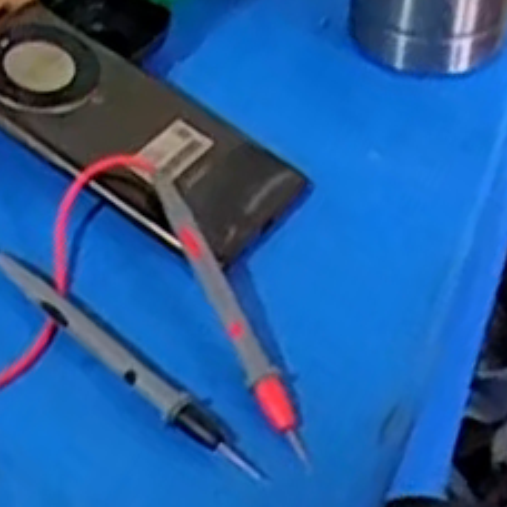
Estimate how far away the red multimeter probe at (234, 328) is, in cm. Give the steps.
Edge pixels: (161, 173), (303, 459)
Physical span ≈ 12.6 cm
Span in pixels = sqrt((303 - 161)^2 + (459 - 173)^2) = 319 px
Focal length ≈ 1290 px
Depth = focal length * physical span / span in pixels = 1290 * 12.6 / 319 = 51.0 cm
